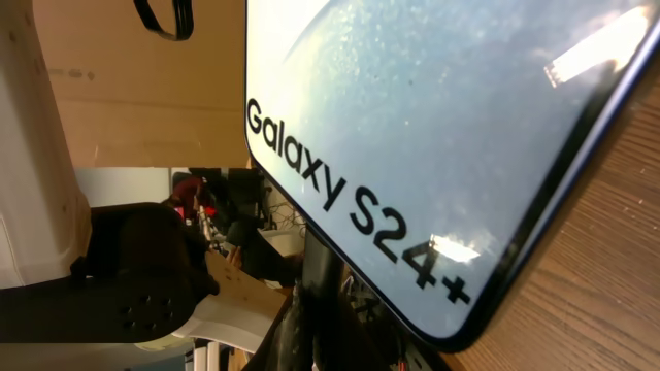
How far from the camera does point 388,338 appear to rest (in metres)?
0.473

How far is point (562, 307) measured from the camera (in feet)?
0.971

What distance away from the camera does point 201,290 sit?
267mm

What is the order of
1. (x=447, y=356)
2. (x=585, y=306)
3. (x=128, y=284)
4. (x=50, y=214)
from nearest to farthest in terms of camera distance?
(x=50, y=214) < (x=128, y=284) < (x=585, y=306) < (x=447, y=356)

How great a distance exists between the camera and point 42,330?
0.209 metres

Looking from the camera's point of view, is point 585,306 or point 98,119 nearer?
point 585,306

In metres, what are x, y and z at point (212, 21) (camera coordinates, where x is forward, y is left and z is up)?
(0.735, 0.252, 0.361)

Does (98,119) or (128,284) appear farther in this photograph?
(98,119)

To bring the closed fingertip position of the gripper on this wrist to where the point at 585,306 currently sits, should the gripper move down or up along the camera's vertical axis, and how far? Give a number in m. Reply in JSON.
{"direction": "down", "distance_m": 0.068}

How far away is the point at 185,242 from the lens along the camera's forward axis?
0.273 metres

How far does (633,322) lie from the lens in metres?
0.251

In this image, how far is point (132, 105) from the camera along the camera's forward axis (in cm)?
76.0

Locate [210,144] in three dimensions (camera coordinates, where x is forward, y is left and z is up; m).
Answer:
(0.847, 0.294, 0.100)

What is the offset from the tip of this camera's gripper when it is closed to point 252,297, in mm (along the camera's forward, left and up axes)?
(221, 71, -72)

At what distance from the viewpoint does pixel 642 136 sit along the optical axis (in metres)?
0.242

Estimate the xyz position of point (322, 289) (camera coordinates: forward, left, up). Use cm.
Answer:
(8.4, 0.1, -2.6)

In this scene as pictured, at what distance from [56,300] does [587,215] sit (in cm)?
39.4

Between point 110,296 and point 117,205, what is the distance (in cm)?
8.3

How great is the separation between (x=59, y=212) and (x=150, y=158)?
68.8 centimetres

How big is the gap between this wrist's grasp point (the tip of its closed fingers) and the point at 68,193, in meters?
0.192

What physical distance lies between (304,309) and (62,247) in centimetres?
19.2

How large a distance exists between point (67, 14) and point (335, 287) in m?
0.862

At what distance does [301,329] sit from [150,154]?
0.862 m

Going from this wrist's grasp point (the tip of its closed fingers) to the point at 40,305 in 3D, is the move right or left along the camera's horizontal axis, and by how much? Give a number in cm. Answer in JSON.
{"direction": "left", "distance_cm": 17.4}

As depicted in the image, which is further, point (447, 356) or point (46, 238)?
point (447, 356)

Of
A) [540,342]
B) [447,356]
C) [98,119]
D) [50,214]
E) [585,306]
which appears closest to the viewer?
[50,214]

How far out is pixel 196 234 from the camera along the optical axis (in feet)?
0.989
